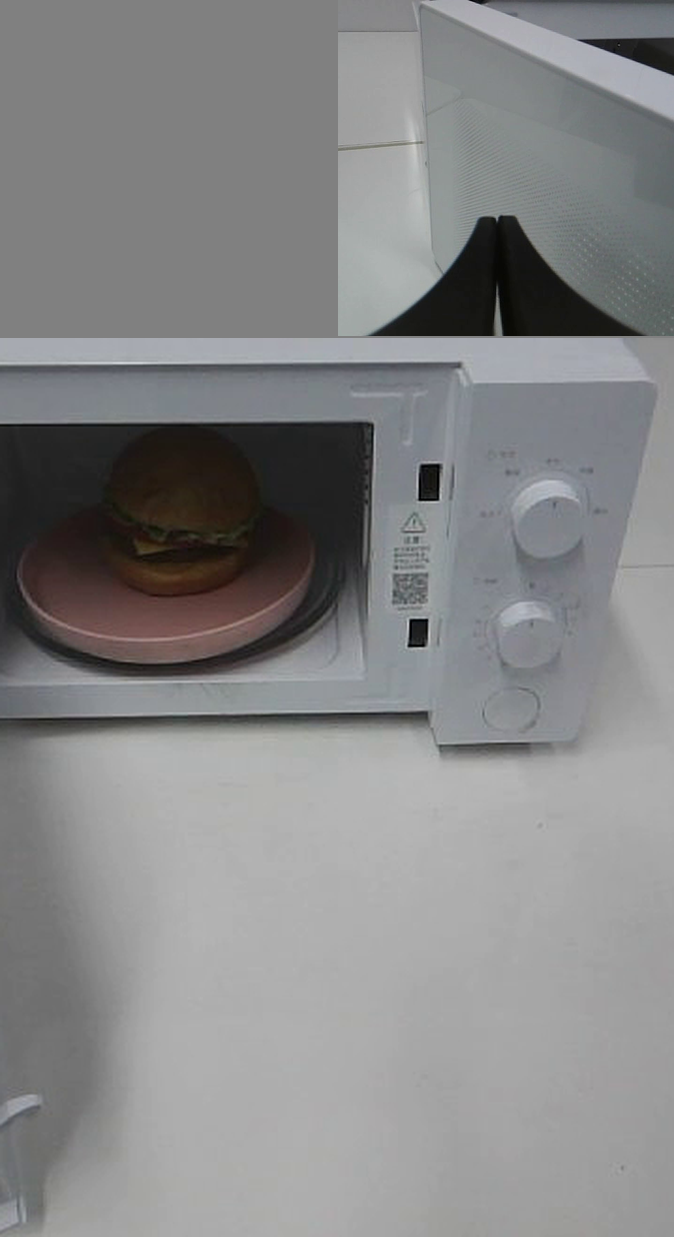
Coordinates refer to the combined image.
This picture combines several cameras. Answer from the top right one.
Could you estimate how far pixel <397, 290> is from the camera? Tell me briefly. Close to 14.4 inches.
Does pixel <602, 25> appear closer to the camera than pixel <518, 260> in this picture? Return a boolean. False
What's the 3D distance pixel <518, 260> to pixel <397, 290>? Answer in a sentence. I'd say 12.5 inches.
